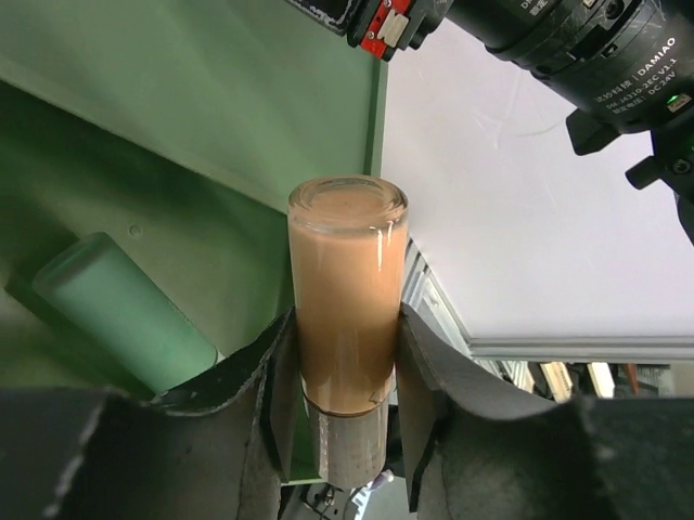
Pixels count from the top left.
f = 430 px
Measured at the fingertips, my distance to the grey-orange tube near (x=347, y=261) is 5 cm.
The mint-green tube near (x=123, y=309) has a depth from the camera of 16 cm.
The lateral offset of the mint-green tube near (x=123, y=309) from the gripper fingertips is 9 cm left.
